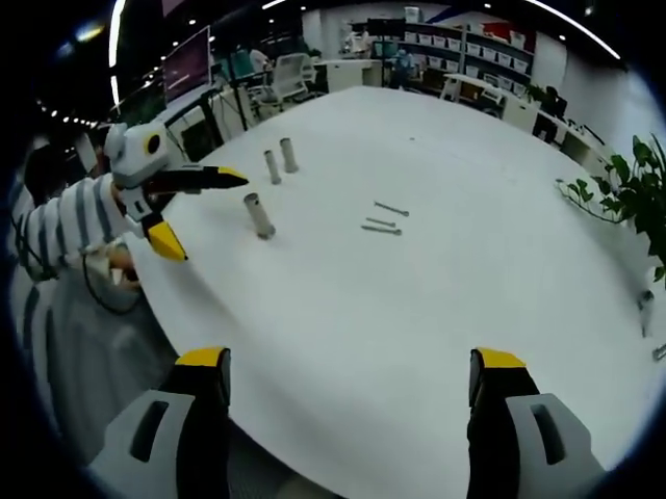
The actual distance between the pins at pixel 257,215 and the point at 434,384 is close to 0.27 metres.
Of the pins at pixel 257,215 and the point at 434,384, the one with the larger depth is the pins at pixel 257,215.
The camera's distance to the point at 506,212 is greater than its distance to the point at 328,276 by 0.05 metres.
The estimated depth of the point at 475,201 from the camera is 0.31 metres.
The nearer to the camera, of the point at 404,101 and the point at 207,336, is the point at 207,336.
